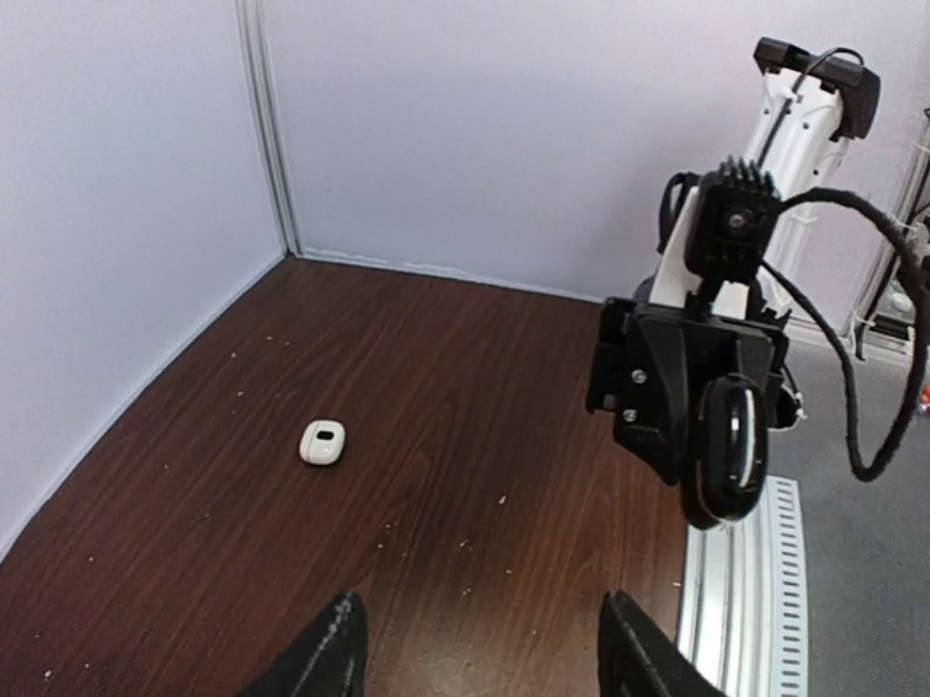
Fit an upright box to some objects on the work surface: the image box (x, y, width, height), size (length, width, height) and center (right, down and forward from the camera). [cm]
small white case: [299, 420, 47, 46]; [4.8, 4.4, 2.4]; [-15.2, 10.4, 50.0] cm

